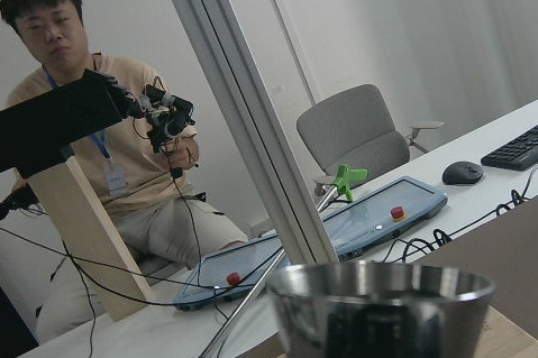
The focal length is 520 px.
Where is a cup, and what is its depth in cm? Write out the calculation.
Location: (376, 357)
Opposite edges: (286, 356), (472, 356)
Apparent size = 472 - 286 = 186 px
Actual size ≈ 8.5 cm
Depth = focal length · actual size / apparent size = 520 · 8.5 / 186 = 23.8 cm
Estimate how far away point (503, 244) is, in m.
0.735
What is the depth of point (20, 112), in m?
1.121
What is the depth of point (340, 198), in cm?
137.4
